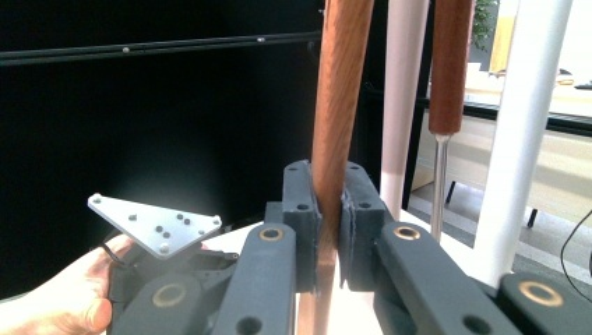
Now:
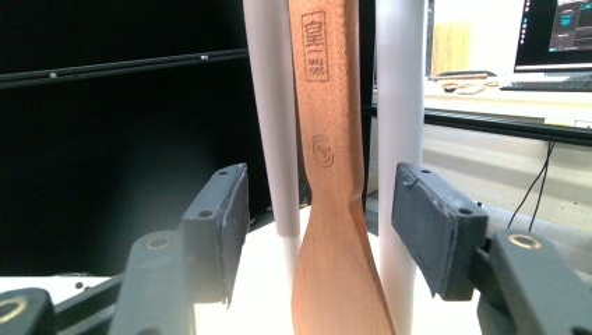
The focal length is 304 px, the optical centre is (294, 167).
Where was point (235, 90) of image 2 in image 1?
[287, 74]
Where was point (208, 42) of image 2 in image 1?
[270, 24]
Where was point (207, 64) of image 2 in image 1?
[260, 47]
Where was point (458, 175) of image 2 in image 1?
hidden
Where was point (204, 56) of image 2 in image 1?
[261, 38]
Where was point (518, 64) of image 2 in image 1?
out of view
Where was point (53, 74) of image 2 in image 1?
[126, 49]
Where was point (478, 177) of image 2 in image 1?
[537, 183]
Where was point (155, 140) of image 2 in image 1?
[209, 117]
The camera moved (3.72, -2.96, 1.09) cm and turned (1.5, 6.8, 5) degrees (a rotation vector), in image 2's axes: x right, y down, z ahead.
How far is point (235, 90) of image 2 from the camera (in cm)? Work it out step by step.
Same point in image 1: (287, 74)
Lens distortion: small
With the camera's turn undone = (287, 74) rotated by (-1.5, -6.8, -5) degrees = (243, 84)
Shift in x = 243 - 235 = 8 px, too small to triangulate
Depth: about 137.8 cm
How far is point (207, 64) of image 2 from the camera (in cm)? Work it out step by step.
Same point in image 1: (260, 47)
Lens distortion: small
With the camera's turn undone = (260, 47) rotated by (-1.5, -6.8, -5) degrees = (213, 59)
Shift in x = 213 - 207 = 6 px, too small to triangulate
Depth: about 126.5 cm
